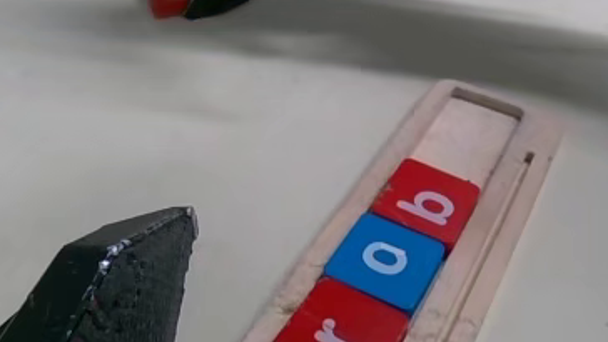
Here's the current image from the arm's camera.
Q1. Estimate the blue block near (388, 261)'s real width, not how big it looks in the image.
A) 0.076 m B) 0.049 m C) 0.021 m D) 0.032 m
A1. D) 0.032 m

Q2. What is the distance between the camera and the red block near (339, 341)?
A) 0.352 m B) 0.191 m C) 0.103 m D) 0.056 m
A2. B) 0.191 m

